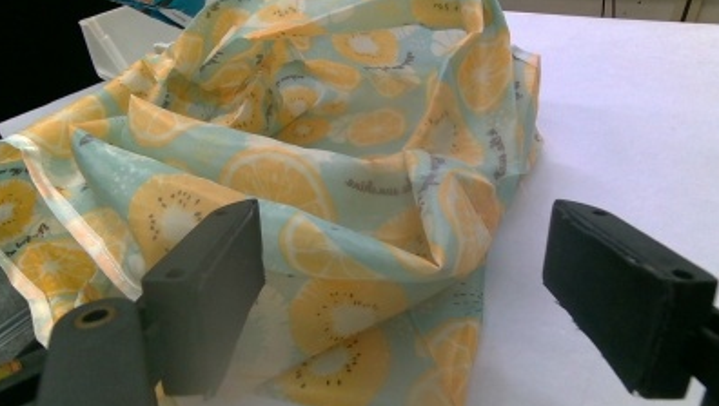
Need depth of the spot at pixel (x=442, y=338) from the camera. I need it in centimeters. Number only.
16.9
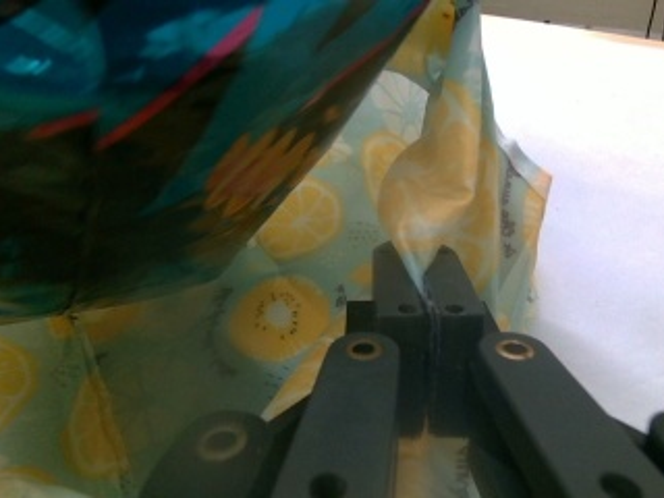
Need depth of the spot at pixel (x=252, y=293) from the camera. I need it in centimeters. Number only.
21.0
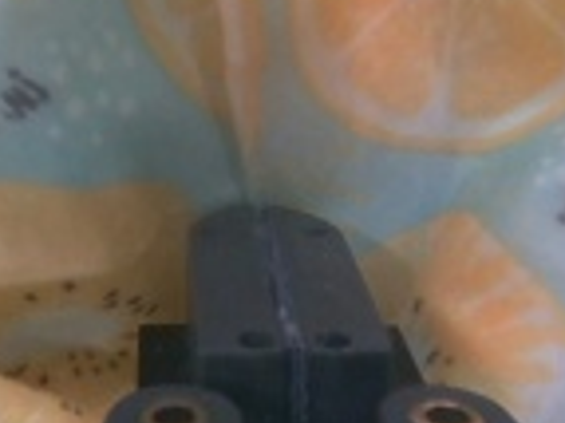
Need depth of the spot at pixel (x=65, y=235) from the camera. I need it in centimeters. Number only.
9.8
